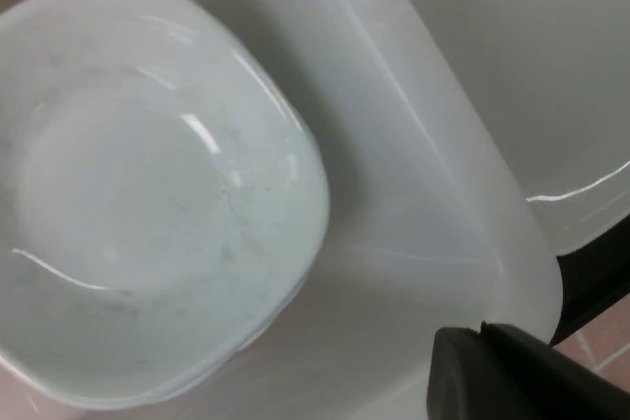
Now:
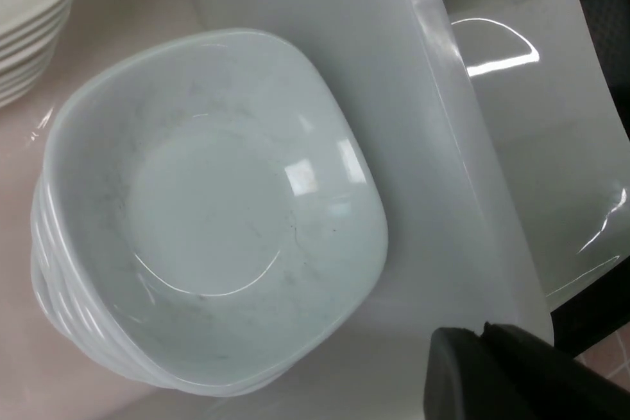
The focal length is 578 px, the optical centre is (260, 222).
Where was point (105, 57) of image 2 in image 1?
hidden
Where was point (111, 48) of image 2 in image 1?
hidden
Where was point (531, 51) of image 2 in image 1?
out of view
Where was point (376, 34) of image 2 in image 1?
out of view
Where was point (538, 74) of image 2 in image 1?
out of view
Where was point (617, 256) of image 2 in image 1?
out of view
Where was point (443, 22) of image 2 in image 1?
out of view
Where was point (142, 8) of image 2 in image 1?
out of view
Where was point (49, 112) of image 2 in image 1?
out of view
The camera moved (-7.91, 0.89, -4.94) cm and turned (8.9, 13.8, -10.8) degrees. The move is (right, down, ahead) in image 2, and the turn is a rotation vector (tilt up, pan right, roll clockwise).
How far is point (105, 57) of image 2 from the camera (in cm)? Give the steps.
Match in image 1: hidden, so can't triangulate
Estimated depth ≈ 32.1 cm
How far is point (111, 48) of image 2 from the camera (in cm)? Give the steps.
Match in image 1: hidden, so can't triangulate
Estimated depth ≈ 32.3 cm
